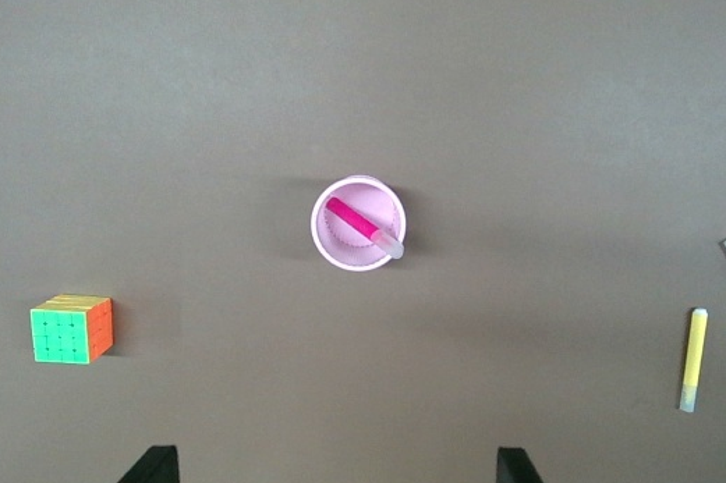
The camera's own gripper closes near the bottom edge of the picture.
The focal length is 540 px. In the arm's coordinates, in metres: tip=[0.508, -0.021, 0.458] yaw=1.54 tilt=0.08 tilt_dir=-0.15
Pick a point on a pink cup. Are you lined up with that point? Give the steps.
Pink cup: at (356, 249)
Going straight down, the gripper lands at: (367, 262)
Error right in the picture ≈ -0.012 m
Error up in the picture ≈ 0.018 m
Picture right, in the arm's axes = (cos(yaw), sin(yaw)) = (cos(1.54), sin(1.54)) = (0.031, 1.000)
Picture up, in the arm's axes = (-sin(yaw), cos(yaw)) = (-1.000, 0.031)
Move = error right × picture right + error up × picture up = -0.012 × (0.031, 1.000) + 0.018 × (-1.000, 0.031) = (-0.018, -0.011) m
Target = tip + move = (0.508, -0.021) + (-0.018, -0.011) = (0.490, -0.032) m
Length of the move = √((-0.018)² + (-0.011)²) = 0.021 m
Lined up (within 0.02 m)? 0.021 ≥ 0.02, so no
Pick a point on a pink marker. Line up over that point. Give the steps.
Pink marker: at (358, 222)
Going straight down, the gripper lands at: (367, 262)
Error right in the picture ≈ -0.006 m
Error up in the picture ≈ 0.052 m
Picture right, in the arm's axes = (cos(yaw), sin(yaw)) = (cos(1.54), sin(1.54)) = (0.031, 1.000)
Picture up, in the arm's axes = (-sin(yaw), cos(yaw)) = (-1.000, 0.031)
Move = error right × picture right + error up × picture up = -0.006 × (0.031, 1.000) + 0.052 × (-1.000, 0.031) = (-0.052, -0.004) m
Target = tip + move = (0.508, -0.021) + (-0.052, -0.004) = (0.456, -0.025) m
Length of the move = √((-0.052)² + (-0.004)²) = 0.052 m
Lined up before the move (within 0.02 m)? 0.052 ≥ 0.02, so no
